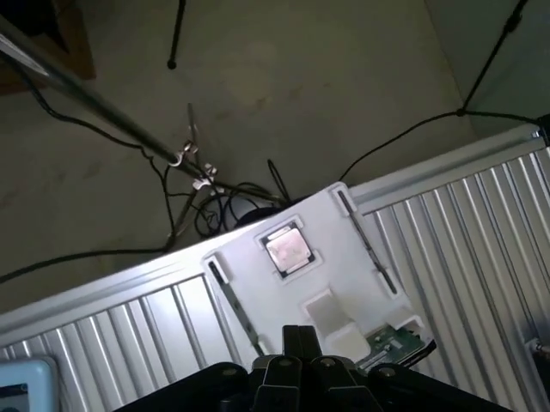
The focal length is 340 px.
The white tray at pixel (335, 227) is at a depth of 0.405 meters.
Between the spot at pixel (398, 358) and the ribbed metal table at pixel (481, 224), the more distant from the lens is the ribbed metal table at pixel (481, 224).
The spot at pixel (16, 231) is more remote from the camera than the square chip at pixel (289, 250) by 0.831 meters.
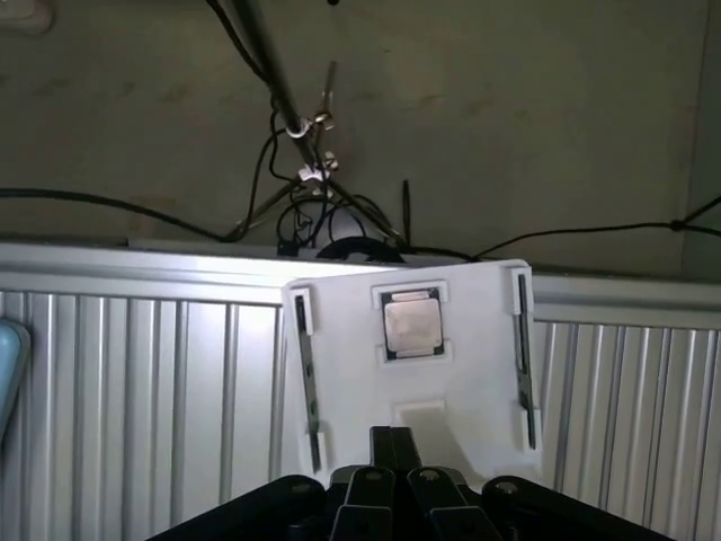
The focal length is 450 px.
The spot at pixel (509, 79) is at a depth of 1.214 meters.
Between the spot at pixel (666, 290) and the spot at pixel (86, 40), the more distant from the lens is the spot at pixel (86, 40).
